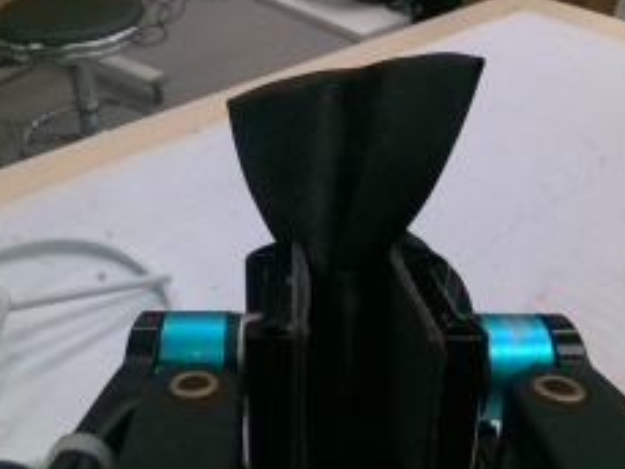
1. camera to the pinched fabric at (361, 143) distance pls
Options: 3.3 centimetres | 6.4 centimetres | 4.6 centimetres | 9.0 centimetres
9.0 centimetres
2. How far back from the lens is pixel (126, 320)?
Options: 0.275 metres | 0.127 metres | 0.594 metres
0.275 metres
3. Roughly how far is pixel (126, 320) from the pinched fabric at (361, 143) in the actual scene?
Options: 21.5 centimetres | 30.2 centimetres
21.5 centimetres
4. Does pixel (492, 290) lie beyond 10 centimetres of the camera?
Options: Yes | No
Yes
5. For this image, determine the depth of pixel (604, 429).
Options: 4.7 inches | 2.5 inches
2.5 inches
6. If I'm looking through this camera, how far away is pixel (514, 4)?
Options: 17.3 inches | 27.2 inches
27.2 inches
